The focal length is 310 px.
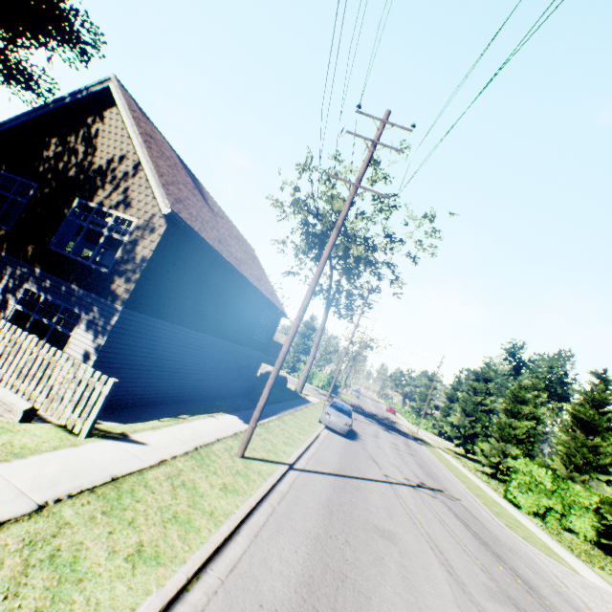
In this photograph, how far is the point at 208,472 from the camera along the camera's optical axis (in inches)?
271

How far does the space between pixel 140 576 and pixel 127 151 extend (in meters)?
12.7

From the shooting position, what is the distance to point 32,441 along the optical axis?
5.55 metres

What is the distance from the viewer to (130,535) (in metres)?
4.22

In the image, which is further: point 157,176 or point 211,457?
point 157,176

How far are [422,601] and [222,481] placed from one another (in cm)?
447

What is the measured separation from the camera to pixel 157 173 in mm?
10305

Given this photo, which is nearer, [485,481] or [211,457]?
[211,457]

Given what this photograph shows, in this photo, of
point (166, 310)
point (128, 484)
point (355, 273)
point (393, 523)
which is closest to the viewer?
point (128, 484)

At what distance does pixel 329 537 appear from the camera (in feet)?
21.5

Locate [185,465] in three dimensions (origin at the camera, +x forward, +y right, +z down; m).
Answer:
(6.79, -2.66, 3.53)

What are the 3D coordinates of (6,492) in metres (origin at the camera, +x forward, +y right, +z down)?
(4.06, -3.98, 2.48)

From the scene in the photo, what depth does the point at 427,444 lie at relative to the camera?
34344 millimetres

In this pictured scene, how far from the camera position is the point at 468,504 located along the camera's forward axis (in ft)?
48.9

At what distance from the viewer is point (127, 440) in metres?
6.79

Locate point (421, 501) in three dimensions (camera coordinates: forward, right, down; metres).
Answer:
(11.94, 4.50, 7.63)

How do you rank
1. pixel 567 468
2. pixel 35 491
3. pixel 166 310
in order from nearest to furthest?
pixel 35 491, pixel 166 310, pixel 567 468

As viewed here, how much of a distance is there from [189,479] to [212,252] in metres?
8.57

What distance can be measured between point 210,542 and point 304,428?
1105 centimetres

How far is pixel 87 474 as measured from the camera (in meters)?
5.10

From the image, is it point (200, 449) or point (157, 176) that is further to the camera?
point (157, 176)

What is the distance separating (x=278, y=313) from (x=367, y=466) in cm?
1271

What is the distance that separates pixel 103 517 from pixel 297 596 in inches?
121
